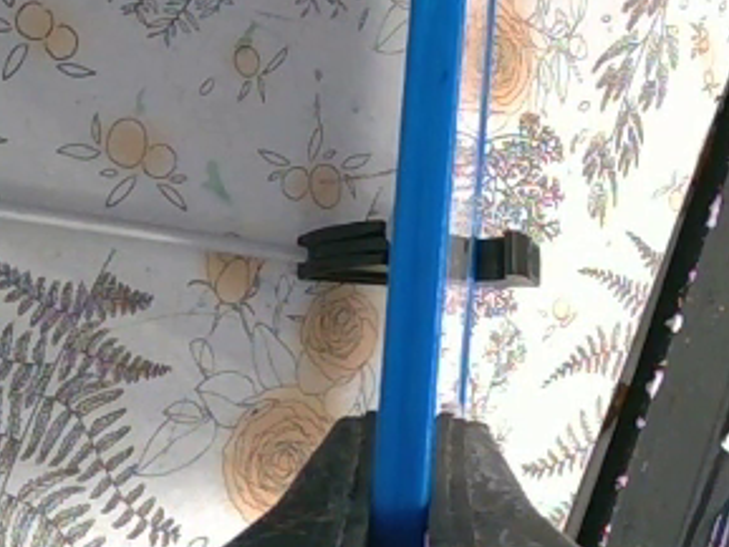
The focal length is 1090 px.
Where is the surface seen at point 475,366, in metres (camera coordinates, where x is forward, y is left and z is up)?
(0.351, -0.037, -0.030)

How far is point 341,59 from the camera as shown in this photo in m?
0.32

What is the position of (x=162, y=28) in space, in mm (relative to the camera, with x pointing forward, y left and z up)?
(291, 52, 64)

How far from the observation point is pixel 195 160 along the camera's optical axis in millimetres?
295

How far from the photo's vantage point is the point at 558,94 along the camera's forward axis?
14.65 inches

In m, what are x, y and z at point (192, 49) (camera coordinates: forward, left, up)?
(0.295, 0.045, 0.060)

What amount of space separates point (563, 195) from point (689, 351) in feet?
0.28

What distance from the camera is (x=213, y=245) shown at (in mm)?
295

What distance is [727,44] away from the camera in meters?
0.42

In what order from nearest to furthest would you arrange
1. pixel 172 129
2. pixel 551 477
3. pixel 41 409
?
pixel 41 409
pixel 172 129
pixel 551 477

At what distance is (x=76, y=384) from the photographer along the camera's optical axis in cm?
27.7

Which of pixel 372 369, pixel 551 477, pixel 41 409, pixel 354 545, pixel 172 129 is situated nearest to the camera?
pixel 354 545

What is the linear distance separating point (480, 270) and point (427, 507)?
0.21 meters

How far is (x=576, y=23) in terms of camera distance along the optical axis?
14.87 inches

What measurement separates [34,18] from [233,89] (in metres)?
0.06

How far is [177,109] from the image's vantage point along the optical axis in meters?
0.29

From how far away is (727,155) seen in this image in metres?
0.42

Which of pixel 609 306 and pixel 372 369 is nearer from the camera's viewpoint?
pixel 372 369

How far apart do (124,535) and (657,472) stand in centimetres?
20.7

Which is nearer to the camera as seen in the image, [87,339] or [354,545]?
[354,545]

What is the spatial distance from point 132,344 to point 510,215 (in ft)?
0.45

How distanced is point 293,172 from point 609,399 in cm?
15.0

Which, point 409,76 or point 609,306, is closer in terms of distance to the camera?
point 409,76
